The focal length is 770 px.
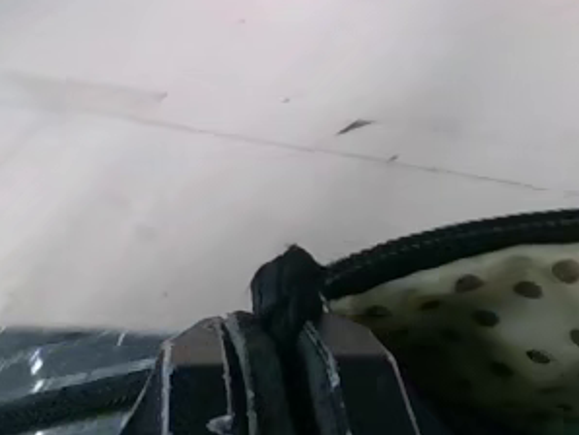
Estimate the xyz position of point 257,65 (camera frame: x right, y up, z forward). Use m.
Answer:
(-0.016, 0.072, 0.366)

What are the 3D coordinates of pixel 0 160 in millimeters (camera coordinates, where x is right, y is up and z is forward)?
(-153, 31, 394)

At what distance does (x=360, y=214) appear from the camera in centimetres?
28.4

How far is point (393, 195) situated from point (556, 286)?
0.632ft

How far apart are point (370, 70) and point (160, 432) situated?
0.928ft

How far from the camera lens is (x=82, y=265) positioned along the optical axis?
31.7 cm

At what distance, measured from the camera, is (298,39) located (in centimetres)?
36.7

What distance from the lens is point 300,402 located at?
0.08 m

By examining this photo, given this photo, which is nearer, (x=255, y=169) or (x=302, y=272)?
(x=302, y=272)

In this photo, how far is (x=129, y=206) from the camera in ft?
1.09

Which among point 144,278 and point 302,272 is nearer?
point 302,272

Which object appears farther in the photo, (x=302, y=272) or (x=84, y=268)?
(x=84, y=268)

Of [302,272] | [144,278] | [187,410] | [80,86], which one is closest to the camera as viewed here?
[187,410]

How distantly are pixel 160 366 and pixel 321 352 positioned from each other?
1.6 cm

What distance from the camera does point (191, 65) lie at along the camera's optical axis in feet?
1.27

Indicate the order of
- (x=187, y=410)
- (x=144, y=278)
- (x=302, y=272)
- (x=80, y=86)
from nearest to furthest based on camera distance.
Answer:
1. (x=187, y=410)
2. (x=302, y=272)
3. (x=144, y=278)
4. (x=80, y=86)

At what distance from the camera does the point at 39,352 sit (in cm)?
11.9

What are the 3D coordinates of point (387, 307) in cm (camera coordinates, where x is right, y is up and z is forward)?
(1.2, -1.1, 9.8)

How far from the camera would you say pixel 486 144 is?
0.29m

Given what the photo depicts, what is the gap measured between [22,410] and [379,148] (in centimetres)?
21.0

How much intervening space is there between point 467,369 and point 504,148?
190 mm

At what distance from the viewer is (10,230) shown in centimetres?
35.2

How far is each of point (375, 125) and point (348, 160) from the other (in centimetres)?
1.9
